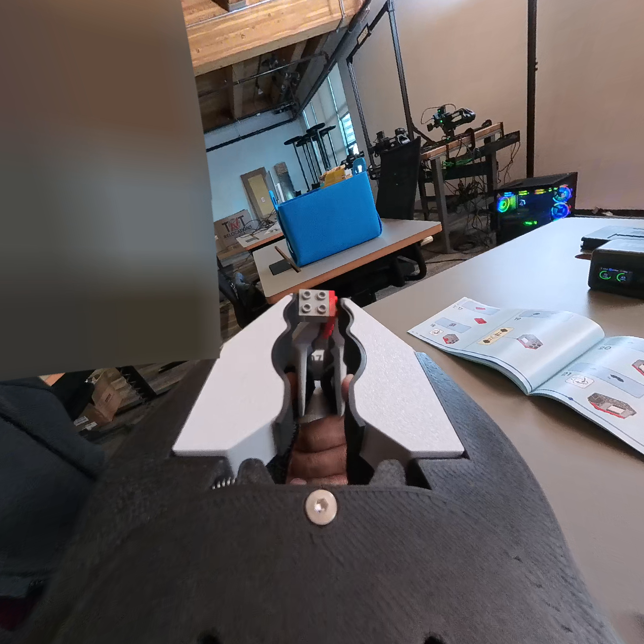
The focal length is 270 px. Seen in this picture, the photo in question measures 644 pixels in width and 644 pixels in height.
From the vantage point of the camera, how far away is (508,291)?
0.450m

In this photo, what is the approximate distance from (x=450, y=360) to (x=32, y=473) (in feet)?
1.349

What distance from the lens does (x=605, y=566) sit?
0.169 metres

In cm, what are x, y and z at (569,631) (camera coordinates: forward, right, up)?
(3.9, 3.6, -4.5)

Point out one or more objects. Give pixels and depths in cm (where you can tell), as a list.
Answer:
- lit screen (615, 268): 35.0 cm
- table (488, 278): 50.5 cm
- blue fabric bin (327, 223): 111.8 cm
- red plate (332, 306)
- open paper instruction booklet (543, 352): 29.6 cm

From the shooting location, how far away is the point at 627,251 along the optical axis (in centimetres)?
33.6

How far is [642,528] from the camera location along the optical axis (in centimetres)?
17.8

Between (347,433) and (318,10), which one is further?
(318,10)

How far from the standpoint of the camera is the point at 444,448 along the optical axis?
0.065 meters

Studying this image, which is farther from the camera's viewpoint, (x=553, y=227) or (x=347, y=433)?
(x=553, y=227)

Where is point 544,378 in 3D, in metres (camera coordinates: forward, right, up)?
(0.286, 0.236, -0.060)

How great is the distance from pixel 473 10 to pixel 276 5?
2503 mm

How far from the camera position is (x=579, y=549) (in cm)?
17.9

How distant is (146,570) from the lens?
4.3cm

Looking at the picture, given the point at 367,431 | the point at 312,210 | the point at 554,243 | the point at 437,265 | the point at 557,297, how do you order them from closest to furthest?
the point at 367,431
the point at 557,297
the point at 554,243
the point at 312,210
the point at 437,265

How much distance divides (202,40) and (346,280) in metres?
4.435

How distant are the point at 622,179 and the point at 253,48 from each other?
435.1 cm

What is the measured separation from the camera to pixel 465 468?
0.061m
